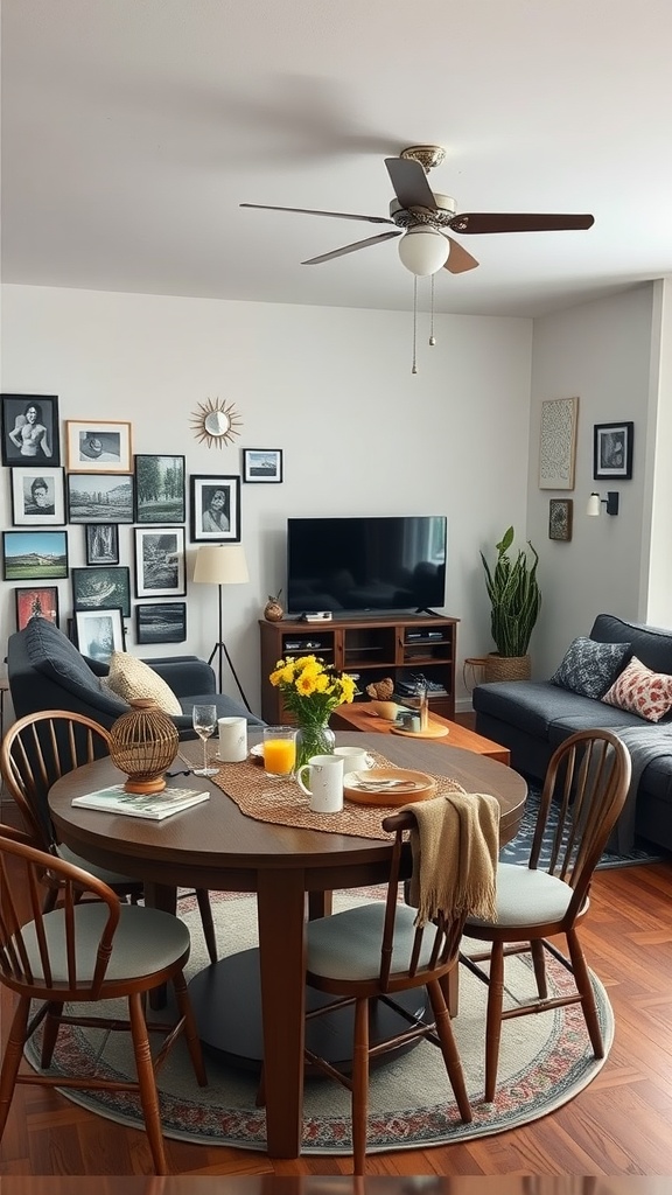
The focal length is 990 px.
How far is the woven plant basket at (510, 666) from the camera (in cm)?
669.9
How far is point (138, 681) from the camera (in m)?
4.172
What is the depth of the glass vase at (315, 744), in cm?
272.9
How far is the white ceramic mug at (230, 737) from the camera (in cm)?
289.3
